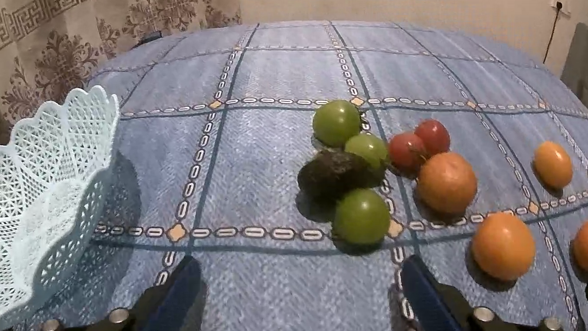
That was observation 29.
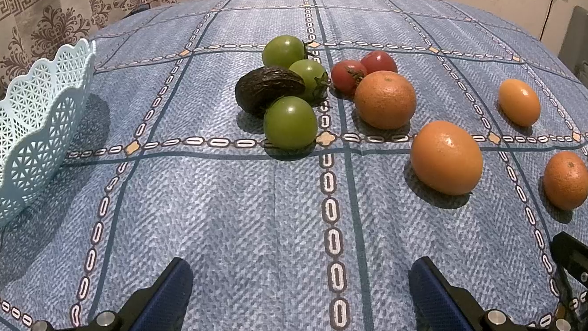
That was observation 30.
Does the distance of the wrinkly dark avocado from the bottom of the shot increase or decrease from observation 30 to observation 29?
decrease
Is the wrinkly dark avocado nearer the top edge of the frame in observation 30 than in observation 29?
yes
